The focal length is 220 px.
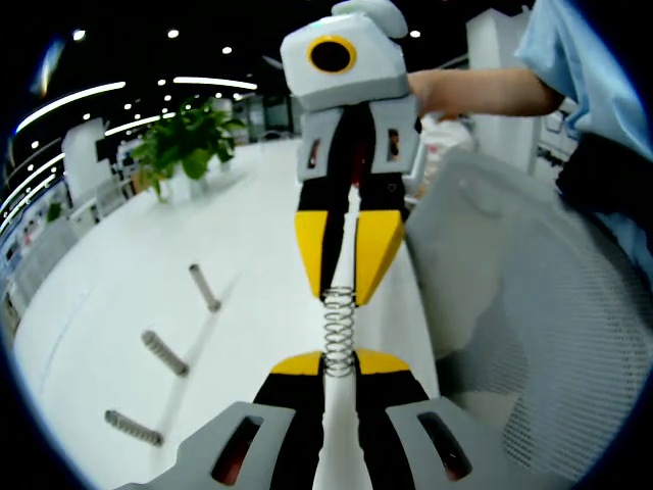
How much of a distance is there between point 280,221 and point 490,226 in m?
0.320

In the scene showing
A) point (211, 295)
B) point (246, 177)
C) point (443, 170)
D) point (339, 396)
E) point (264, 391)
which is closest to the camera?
point (264, 391)

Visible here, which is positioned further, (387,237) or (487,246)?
(487,246)

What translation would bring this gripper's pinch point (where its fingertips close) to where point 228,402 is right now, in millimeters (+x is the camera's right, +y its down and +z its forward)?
(-87, 63, 10)

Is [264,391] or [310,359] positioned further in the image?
[310,359]

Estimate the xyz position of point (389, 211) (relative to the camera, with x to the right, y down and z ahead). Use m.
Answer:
(0.027, -0.018, 0.100)

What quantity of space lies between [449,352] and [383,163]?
178mm

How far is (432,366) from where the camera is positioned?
14.8cm

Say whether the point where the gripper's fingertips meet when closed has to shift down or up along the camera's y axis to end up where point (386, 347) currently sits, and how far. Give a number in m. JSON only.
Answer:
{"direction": "down", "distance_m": 0.026}

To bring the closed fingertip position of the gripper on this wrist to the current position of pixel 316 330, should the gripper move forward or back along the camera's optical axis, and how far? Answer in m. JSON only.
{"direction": "forward", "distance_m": 0.074}

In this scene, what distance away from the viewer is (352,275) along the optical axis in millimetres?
250

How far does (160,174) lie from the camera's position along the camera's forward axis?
0.438m

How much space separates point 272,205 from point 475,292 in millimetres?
388

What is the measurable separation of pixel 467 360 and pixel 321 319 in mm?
147

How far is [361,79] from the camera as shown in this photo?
0.323 feet

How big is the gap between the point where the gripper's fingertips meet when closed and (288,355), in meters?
0.073

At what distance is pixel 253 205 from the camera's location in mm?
436

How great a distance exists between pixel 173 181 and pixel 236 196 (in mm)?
223

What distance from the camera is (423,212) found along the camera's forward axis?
291mm

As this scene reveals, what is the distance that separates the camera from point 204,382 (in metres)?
0.138

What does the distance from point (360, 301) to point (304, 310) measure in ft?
0.395

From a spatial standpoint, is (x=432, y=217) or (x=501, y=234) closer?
(x=501, y=234)

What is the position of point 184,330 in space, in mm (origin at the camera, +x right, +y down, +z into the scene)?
(-160, 86, 181)

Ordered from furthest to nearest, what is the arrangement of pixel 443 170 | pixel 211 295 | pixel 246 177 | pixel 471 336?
1. pixel 246 177
2. pixel 443 170
3. pixel 211 295
4. pixel 471 336

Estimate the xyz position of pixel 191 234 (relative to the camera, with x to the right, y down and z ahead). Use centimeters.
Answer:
(-27.2, -3.0, 35.2)

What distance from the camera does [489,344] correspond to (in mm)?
142

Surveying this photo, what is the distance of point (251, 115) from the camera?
167.57 inches
